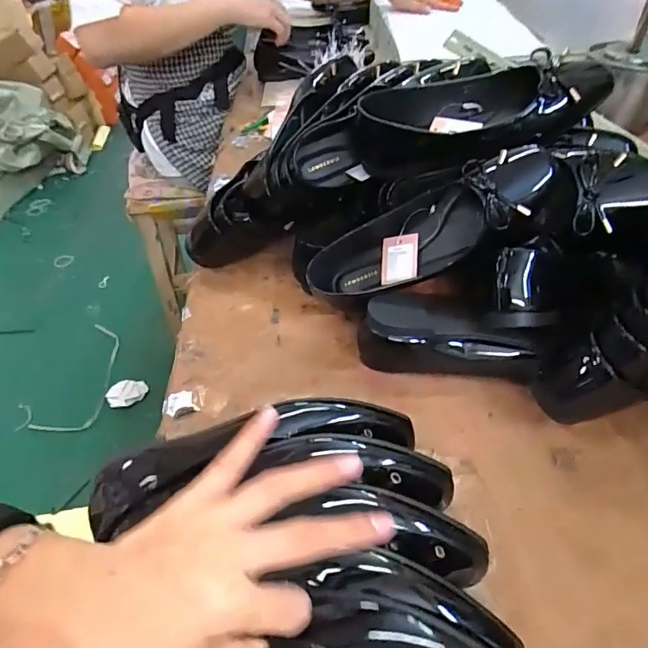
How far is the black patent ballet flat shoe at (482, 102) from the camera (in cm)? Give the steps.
Edges: (353, 145), (613, 79)
True size across the view ≈ 27.3 cm
Size in pixels = √((613 − 353)² + (145 − 79)²) = 268 px
Focal length ≈ 480 px
Depth = focal length × true size ÷ size in pixels = 480 × 27.3 ÷ 268 = 48.9 cm
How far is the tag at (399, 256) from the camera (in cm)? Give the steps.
Edges: (401, 234), (400, 283)
True size across the view ≈ 4.9 cm
Size in pixels = √((401 − 400)² + (283 − 234)²) = 49 px
Depth = focal length × true size ÷ size in pixels = 480 × 4.9 ÷ 49 = 48.0 cm
